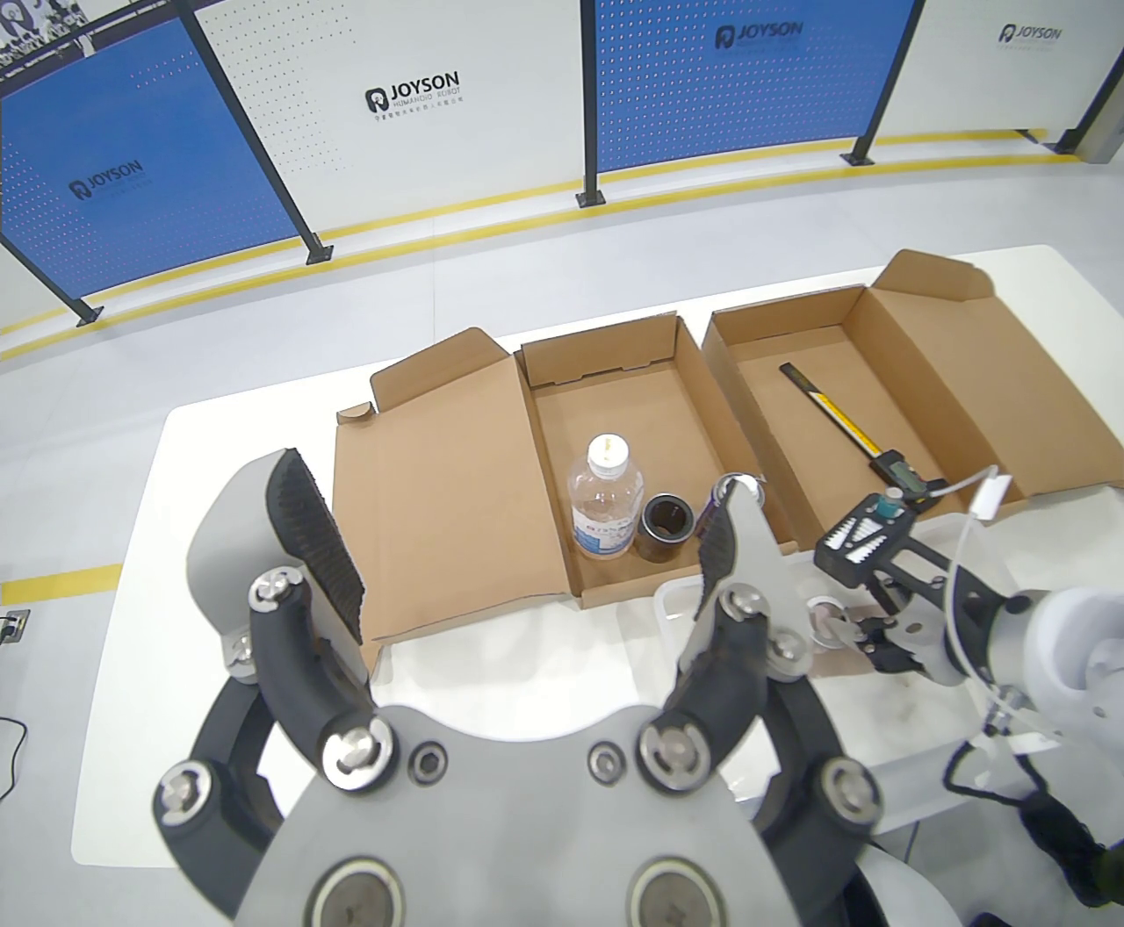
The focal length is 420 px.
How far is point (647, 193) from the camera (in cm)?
219.3
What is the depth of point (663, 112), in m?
1.918
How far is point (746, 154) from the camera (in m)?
2.195
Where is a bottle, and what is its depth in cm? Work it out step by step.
Position in the image: (607, 484)
Endpoints: (571, 501), (643, 491)
Size in pixels = sqrt((643 - 571)^2 + (501 - 491)^2) = 73 px
Actual size: about 6.2 cm
Distance from the camera = focal length * actual size / size in pixels = 420 * 6.2 / 73 = 35.7 cm
